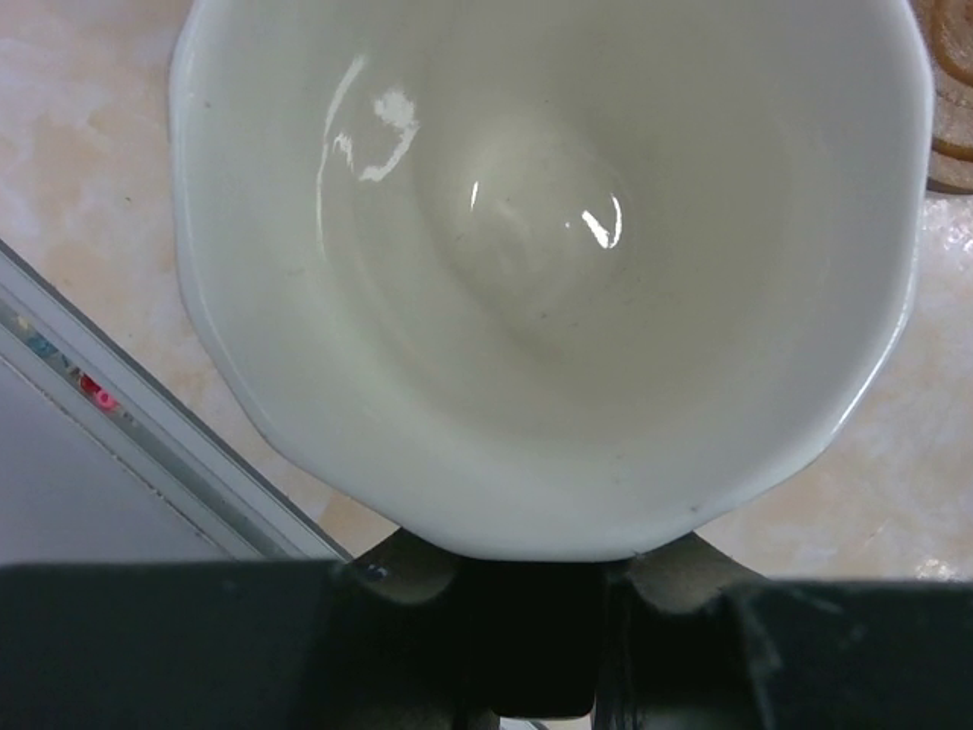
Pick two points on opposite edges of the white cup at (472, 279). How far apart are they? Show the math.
Actual size ≈ 8.6 cm
Edge pixels: (181, 279), (912, 279)
Apparent size = 912 - 181 = 731 px
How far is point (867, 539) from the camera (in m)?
0.245
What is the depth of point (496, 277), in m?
0.117
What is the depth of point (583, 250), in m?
0.118
